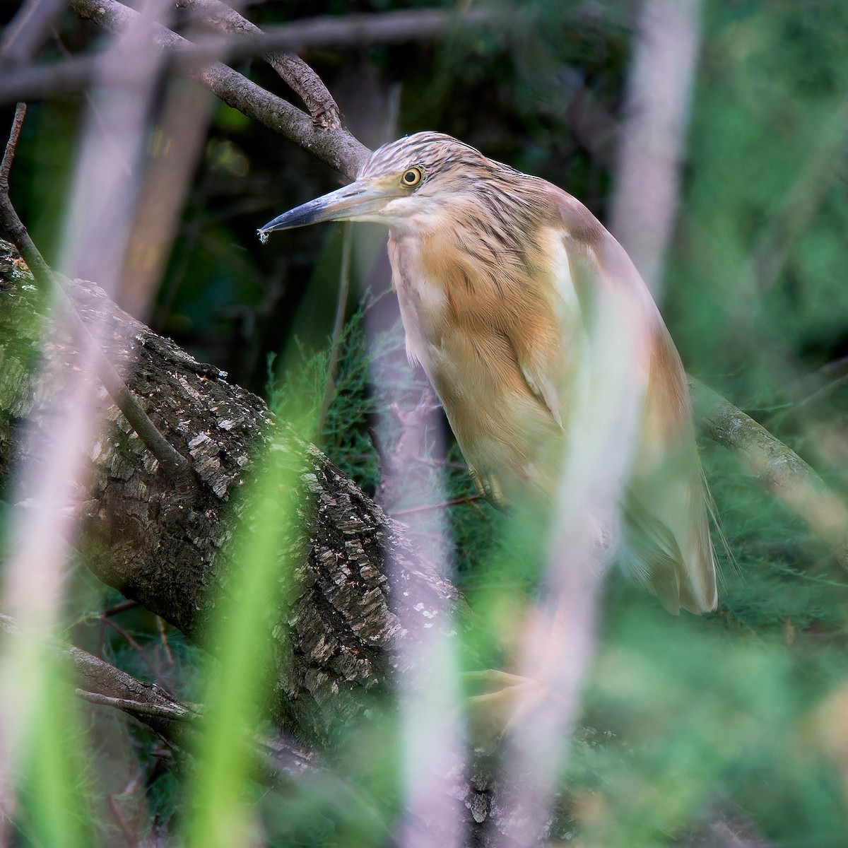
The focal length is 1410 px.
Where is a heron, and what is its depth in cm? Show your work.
Position in the image: (529, 338)
Opposite edges: (383, 145), (716, 603)
Apparent size = √((716 - 383)² + (603 - 145)²) = 566 px
Real size ≈ 29.1 cm
Distance from the camera = focal length · real size / apparent size = 1410 · 29.1 / 566 = 72.5 cm
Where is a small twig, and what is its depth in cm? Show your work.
Position in the image: (338, 326)
Opposite edges: (319, 434), (349, 222)
Apparent size = √((349 - 319)² + (434 - 222)²) = 214 px
Real size ≈ 10.5 cm
Distance from the camera = focal length · real size / apparent size = 1410 · 10.5 / 214 = 69.2 cm
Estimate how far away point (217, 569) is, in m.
0.572
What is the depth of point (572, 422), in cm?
70.8
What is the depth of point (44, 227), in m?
0.845
